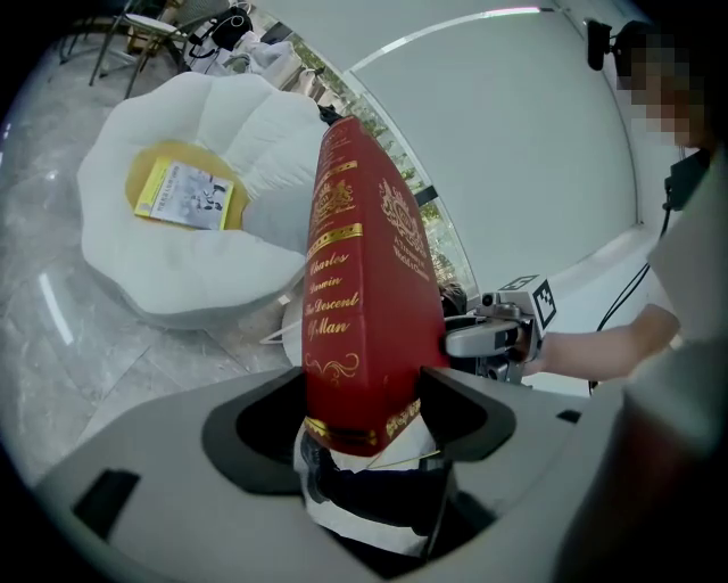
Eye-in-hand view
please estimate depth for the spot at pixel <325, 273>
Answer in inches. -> Roughly 4.1 in from the viewpoint.
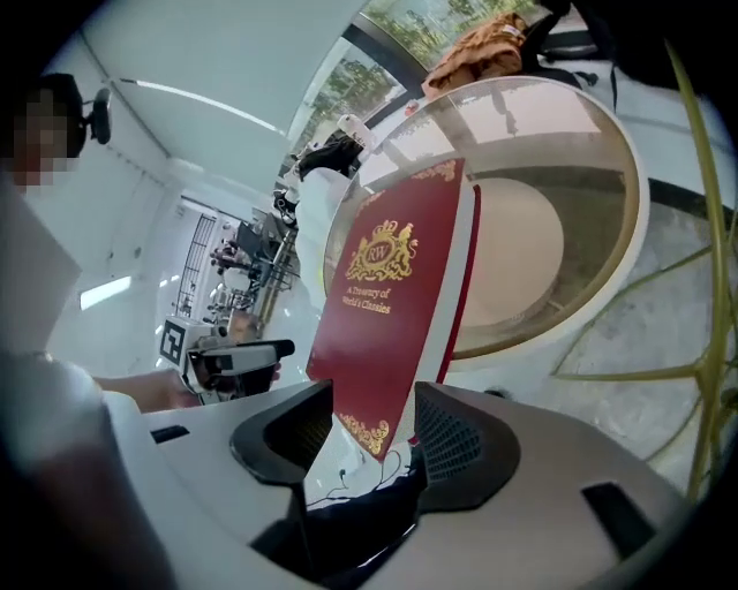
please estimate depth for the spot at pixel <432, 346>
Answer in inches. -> Roughly 4.7 in from the viewpoint.
